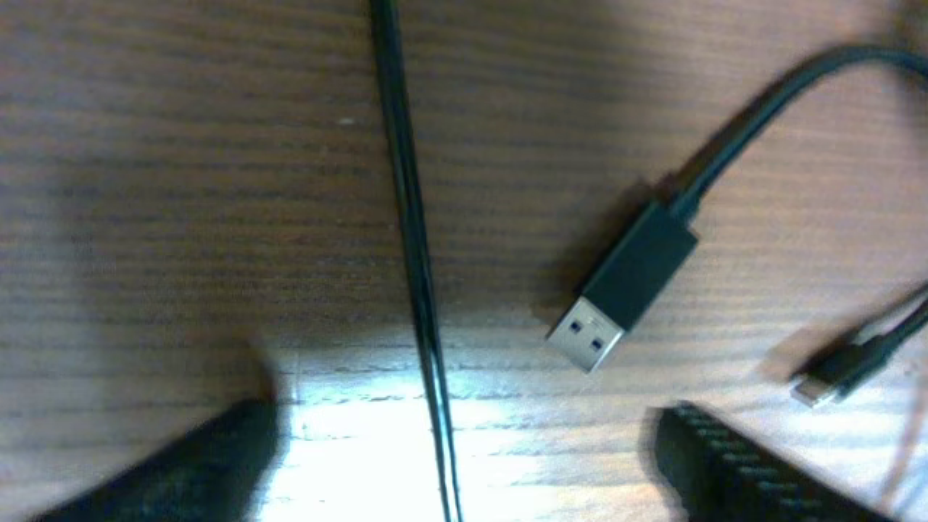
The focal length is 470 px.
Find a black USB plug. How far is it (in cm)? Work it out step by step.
Pixel: (656, 245)
Edge pixels: (569, 357), (676, 218)
Apparent span = sqrt((676 - 569)^2 + (357 - 218)^2) = 175 px
Real span ≈ 3.9 cm
Distance = focal length * real span / apparent span = 470 * 3.9 / 175 = 10.5 cm
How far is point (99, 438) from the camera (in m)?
0.091
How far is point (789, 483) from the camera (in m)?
0.065
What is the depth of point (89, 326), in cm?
8.6
